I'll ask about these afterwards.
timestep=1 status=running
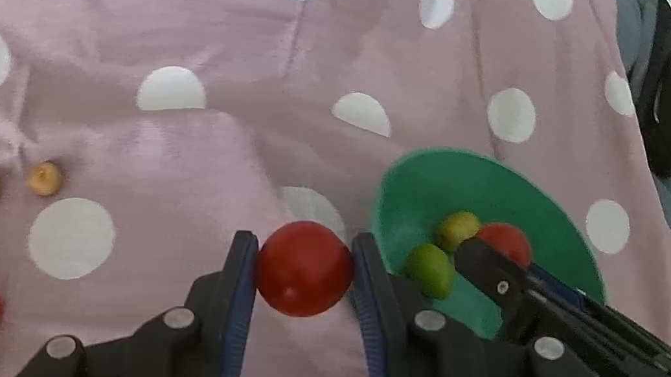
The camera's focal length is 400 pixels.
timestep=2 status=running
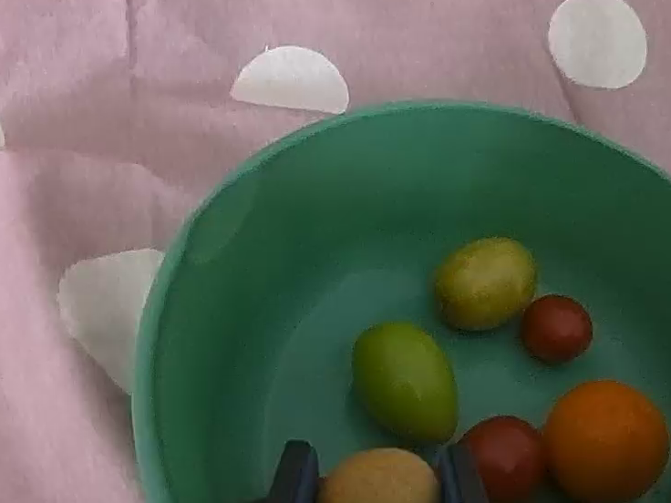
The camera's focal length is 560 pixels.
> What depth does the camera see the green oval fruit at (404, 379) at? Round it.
18 centimeters
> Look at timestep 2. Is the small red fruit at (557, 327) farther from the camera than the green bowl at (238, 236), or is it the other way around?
the small red fruit
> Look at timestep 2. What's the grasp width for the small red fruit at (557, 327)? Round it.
3 centimeters
